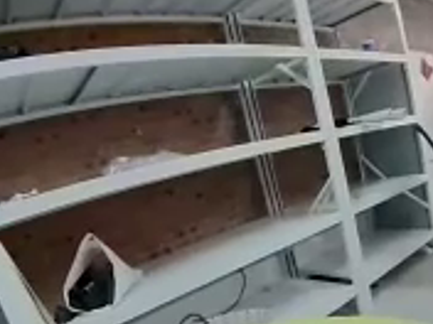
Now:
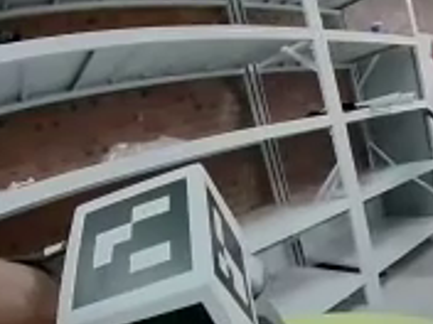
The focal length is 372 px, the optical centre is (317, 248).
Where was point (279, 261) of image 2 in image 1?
[272, 272]
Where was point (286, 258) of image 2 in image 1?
[280, 270]
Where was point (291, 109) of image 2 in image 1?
[285, 124]
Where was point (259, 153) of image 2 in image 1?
[254, 167]
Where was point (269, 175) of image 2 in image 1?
[263, 189]
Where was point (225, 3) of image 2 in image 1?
[221, 21]
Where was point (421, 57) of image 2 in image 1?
[412, 74]
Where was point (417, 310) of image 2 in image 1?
[408, 316]
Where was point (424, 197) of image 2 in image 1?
[414, 210]
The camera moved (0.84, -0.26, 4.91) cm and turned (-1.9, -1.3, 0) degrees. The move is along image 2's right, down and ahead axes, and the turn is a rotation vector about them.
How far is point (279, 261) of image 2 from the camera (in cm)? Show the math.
Same point in image 1: (272, 272)
Lens distortion: small
Corrected for the turn = (272, 272) rotated by (1.9, 1.3, 0) degrees = (281, 260)
Parallax in x = 281 - 279 = 2 px, too small to triangulate
Estimated depth ≈ 237.8 cm
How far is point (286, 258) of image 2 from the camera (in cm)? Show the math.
Same point in image 1: (280, 270)
Lens distortion: small
Corrected for the turn = (280, 270) rotated by (1.9, 1.3, 0) degrees = (289, 258)
Parallax in x = 289 - 286 = 3 px, too small to triangulate
Estimated depth ≈ 241.2 cm
